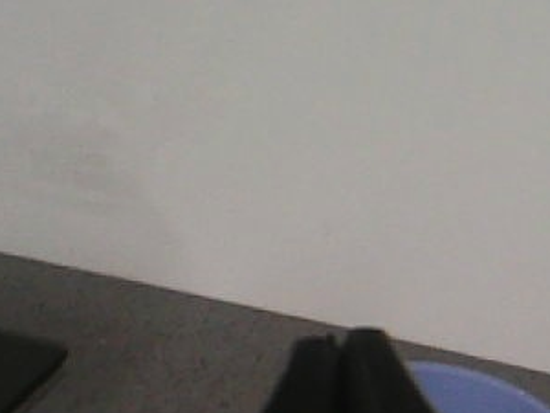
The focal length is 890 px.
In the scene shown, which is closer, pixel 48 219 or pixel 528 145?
pixel 528 145

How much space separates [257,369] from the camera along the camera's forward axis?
50.9 centimetres

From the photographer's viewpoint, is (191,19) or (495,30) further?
(191,19)

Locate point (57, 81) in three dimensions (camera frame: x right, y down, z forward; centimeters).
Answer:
(-13.5, -7.8, 57.2)

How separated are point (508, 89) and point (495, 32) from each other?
0.03m

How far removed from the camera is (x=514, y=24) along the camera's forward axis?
48.6 cm

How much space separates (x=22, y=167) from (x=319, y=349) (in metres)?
0.52

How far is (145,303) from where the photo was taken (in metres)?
0.57

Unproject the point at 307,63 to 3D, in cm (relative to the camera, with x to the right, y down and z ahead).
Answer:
(1.9, -8.5, 52.9)

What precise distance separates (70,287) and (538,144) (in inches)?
11.83

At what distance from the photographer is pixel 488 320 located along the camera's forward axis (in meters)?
0.54

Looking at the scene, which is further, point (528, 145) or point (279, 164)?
point (279, 164)

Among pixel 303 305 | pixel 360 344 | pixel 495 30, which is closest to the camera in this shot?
pixel 360 344

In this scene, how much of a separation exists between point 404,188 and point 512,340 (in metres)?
0.12

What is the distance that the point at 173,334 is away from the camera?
0.54 meters

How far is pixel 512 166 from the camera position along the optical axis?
0.51m

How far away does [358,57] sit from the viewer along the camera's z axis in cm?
51.9

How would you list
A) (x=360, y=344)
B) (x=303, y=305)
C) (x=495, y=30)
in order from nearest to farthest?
(x=360, y=344) → (x=495, y=30) → (x=303, y=305)

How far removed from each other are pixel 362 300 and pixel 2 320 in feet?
0.69

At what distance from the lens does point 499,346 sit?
54.7 centimetres

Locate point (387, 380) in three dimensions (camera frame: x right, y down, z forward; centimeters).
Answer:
(1.2, 1.9, 9.7)

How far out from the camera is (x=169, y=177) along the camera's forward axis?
571 millimetres

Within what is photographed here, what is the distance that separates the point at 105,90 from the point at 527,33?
259 mm
